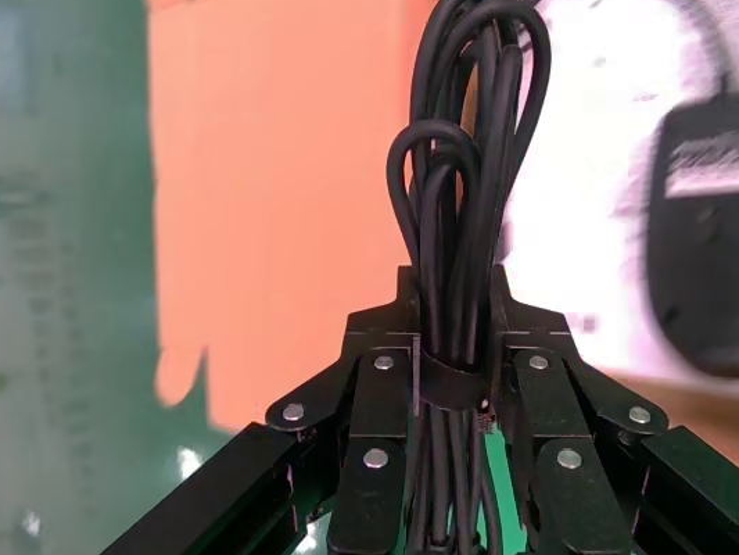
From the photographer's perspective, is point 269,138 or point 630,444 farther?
point 269,138

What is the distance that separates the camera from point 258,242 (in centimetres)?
38.1

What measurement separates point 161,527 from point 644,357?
0.732 feet

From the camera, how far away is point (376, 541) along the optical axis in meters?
0.081

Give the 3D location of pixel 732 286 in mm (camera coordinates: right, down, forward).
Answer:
(137, 3, 216)

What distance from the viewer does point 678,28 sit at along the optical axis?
228 millimetres

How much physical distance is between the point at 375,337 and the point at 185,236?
13.14 inches

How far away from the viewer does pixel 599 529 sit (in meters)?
0.080

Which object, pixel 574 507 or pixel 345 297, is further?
pixel 345 297

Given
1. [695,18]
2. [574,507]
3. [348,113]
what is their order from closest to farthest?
[574,507] < [695,18] < [348,113]

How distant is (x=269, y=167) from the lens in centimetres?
36.7

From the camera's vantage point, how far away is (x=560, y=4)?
26.2 centimetres

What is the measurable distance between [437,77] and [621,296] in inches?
6.47

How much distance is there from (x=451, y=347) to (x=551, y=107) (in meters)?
0.172

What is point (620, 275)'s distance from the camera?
257 mm

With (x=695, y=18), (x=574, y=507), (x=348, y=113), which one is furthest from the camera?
(x=348, y=113)

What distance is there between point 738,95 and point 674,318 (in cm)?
8.8

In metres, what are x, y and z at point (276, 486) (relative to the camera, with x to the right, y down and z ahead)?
(-0.015, 0.034, 0.099)

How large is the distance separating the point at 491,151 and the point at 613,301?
0.512 feet

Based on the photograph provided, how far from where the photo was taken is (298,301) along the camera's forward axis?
14.21 inches

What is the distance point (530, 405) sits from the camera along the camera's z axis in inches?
4.17

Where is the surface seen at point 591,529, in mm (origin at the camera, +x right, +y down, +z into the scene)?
(30, 34, 80)

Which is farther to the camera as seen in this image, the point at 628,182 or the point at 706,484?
the point at 628,182
